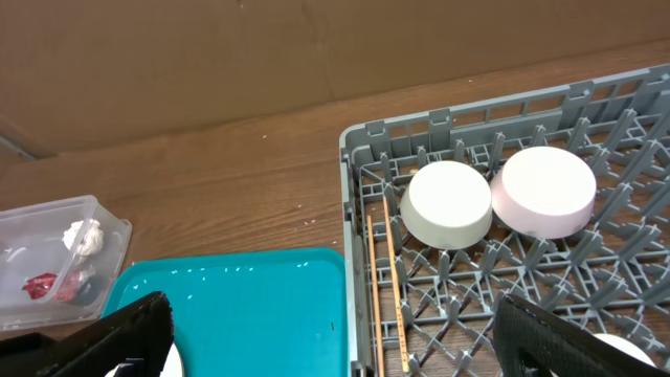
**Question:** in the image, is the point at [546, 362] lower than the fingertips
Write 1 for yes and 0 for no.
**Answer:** 1

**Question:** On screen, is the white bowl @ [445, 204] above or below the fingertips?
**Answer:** above

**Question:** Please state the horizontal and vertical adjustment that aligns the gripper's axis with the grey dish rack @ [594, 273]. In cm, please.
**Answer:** 30.9 centimeters to the right, then 18.8 centimeters down

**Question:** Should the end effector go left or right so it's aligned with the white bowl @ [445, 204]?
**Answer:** right

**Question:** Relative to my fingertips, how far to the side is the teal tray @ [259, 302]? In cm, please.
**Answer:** 11.1 centimeters to the left

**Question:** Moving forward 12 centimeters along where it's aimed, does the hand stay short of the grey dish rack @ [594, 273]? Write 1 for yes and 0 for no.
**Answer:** 1

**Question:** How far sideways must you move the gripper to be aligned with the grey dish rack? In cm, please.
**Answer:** 30.9 centimeters to the right

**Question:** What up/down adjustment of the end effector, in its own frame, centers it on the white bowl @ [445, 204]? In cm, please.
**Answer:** 11.9 centimeters down

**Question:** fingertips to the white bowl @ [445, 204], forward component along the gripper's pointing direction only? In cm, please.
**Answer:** 29.4 centimeters

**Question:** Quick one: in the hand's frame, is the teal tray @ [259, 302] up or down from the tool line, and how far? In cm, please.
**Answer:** 29.4 centimeters down

